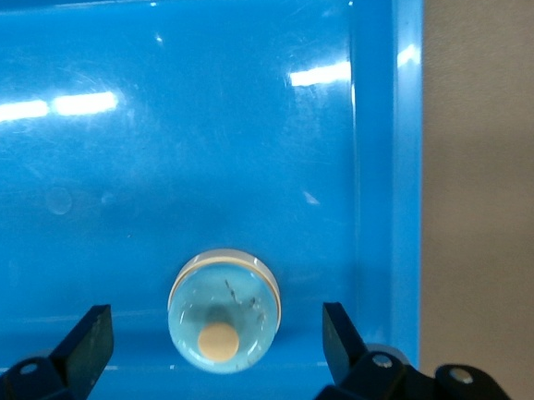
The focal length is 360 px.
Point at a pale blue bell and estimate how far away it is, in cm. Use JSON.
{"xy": [224, 313], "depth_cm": 17.8}
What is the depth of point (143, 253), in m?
0.213
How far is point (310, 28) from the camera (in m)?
0.190
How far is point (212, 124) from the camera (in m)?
0.201
